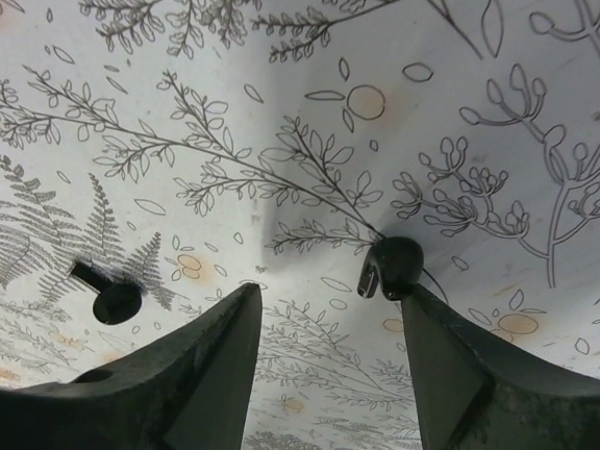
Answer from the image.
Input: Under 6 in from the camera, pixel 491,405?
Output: yes
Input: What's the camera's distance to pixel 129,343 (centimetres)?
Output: 22.9 cm
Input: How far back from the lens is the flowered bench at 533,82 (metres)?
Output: 0.091 m
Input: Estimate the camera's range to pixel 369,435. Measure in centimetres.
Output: 24.0 cm
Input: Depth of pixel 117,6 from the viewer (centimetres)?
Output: 10.5 cm
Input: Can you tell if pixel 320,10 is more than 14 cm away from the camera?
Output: no
